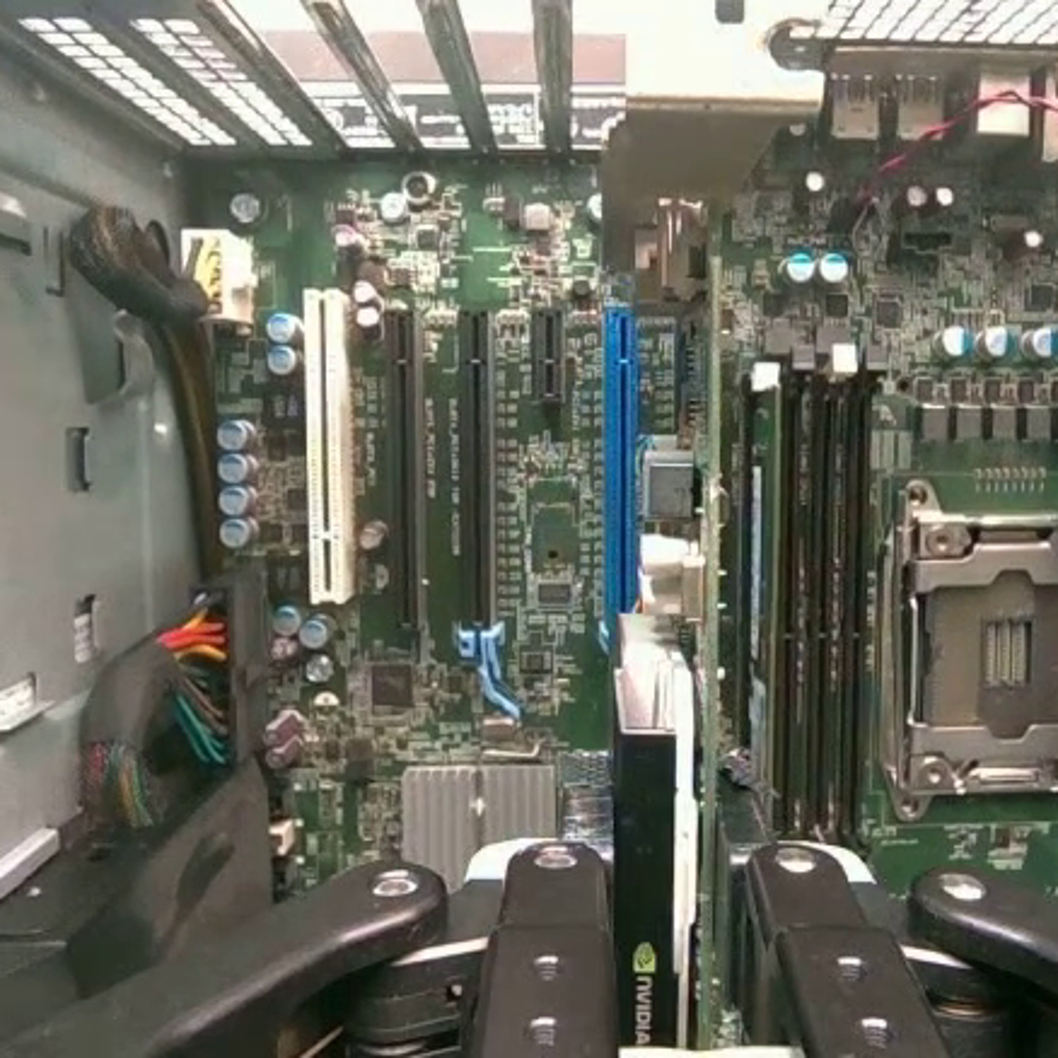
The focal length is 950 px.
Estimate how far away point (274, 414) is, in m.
0.27
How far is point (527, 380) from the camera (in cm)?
27.3
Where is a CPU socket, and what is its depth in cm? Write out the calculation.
Location: (1006, 609)
Opposite edges: (1004, 515), (1004, 793)
Apparent span = 793 - 515 = 278 px
Actual span ≈ 8.4 cm
Distance from the camera = focal length × actual span / apparent span = 950 × 8.4 / 278 = 28.7 cm
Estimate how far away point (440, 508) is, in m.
0.27
